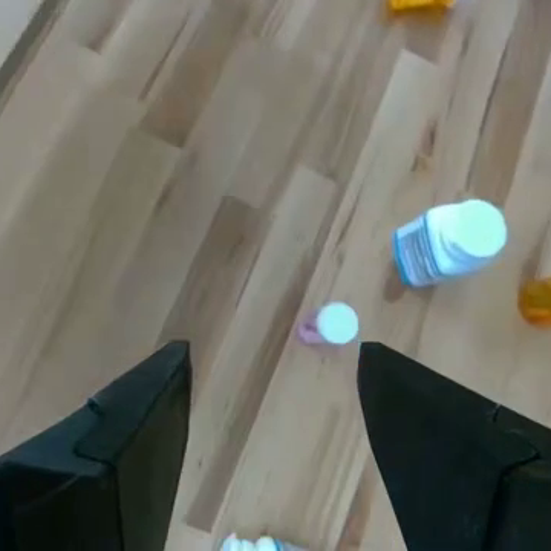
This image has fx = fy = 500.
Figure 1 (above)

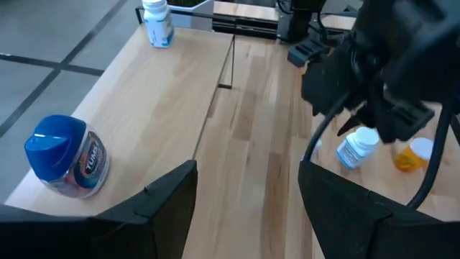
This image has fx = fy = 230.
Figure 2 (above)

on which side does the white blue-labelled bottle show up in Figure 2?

Left

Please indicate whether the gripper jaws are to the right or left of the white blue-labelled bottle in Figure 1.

Left

